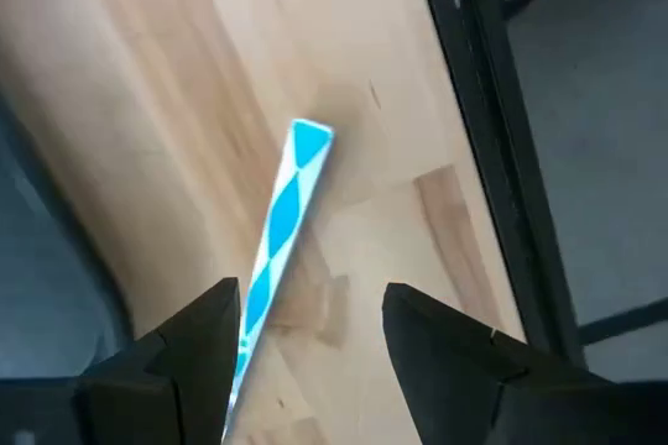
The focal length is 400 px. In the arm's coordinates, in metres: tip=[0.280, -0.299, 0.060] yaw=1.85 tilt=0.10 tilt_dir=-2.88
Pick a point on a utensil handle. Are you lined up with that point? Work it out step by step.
Utensil handle: at (278, 241)
Where the gripper would land: (302, 247)
Offset right in the image ≈ -0.010 m
Offset up in the image ≈ 0.003 m
Image right, in the arm's axes = (cos(yaw), sin(yaw)) = (cos(1.85), sin(1.85)) = (-0.276, 0.961)
Image up, in the arm's axes = (-sin(yaw), cos(yaw)) = (-0.961, -0.276)
Move = offset right * image right + offset up * image up = -0.010 * (-0.276, 0.961) + 0.003 * (-0.961, -0.276) = (0.000, -0.010) m
Target = tip + move = (0.280, -0.299) + (0.000, -0.010) = (0.280, -0.309) m
Length of the move = sqrt(0.000^2 + (-0.010)^2) = 0.010 m
Lined up (within 0.02 m)? 0.010 < 0.02, so yes
